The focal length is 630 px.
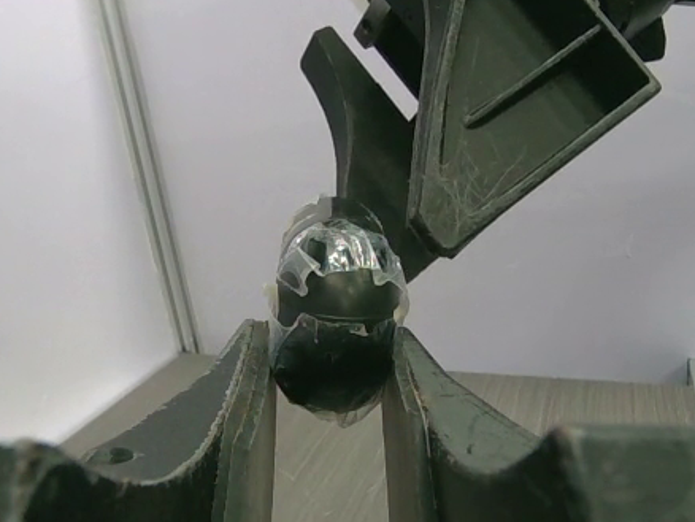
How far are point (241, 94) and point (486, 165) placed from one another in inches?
28.72

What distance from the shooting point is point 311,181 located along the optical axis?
0.84m

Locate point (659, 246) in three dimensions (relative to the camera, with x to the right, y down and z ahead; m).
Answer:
(0.349, -0.016, 0.694)

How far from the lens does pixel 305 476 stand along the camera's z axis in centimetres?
62.7

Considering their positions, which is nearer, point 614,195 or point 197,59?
point 614,195

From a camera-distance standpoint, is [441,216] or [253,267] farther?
[253,267]

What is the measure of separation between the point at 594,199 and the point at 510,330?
196 mm

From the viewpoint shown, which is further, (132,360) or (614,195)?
(132,360)

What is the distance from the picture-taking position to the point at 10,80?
738 millimetres

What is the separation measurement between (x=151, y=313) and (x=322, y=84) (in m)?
0.79

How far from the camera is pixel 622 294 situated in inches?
28.57

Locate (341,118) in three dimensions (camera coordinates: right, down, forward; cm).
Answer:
(-0.2, -5.5, 23.8)

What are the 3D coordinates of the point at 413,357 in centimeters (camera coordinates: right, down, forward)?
(1.2, 1.8, 11.7)

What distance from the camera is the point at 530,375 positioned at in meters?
0.80

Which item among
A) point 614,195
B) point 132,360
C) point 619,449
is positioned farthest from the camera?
point 132,360

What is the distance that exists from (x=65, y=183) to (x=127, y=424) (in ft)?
1.06

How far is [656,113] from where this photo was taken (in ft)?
2.15

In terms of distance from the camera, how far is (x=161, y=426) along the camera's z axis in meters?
0.09

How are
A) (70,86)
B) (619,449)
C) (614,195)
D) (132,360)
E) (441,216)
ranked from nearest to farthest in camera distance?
(619,449) → (441,216) → (614,195) → (70,86) → (132,360)

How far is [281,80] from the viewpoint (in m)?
0.81

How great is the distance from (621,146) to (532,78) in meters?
0.57

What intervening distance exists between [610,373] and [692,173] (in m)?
0.26

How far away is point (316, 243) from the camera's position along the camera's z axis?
0.370 feet
